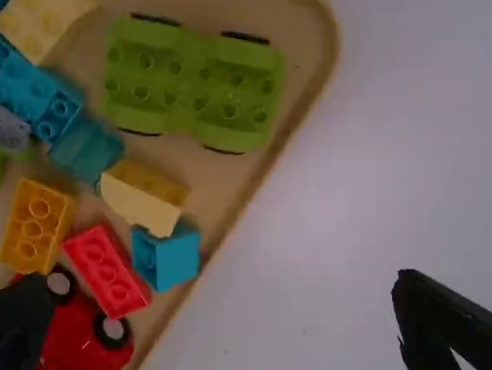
How far in the gripper's pointing direction does the small blue block @ x=166, y=256 lie beyond the fingertips in millimeters? Just the number.
Answer:
91
How far left/right, up/down and in/out from the fingertips is the wooden tray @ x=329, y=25 in millimeters? Just the number. Count left and down and forward as positive.
Answer:
-57, -55, +131
Is the pale yellow block @ x=44, y=13 to the gripper's left or to its right?
Answer:
left
I need to know whether the orange block @ x=36, y=226 is less than 90 millimeters from the hand's fingertips.
Answer:
no
How far to the left or right of where the gripper is pointing is the yellow-and-cream block @ x=145, y=195 in millimeters? Just the number. Count left as positive.
Answer:
+42
please estimate depth for the yellow-and-cream block @ x=145, y=195
Use millimeters. Just the number.
Answer:
193
Estimate the left/right move needed to align the gripper with the red block @ x=105, y=268. Use millimeters. Just the number. Count left as positive.
Answer:
+77
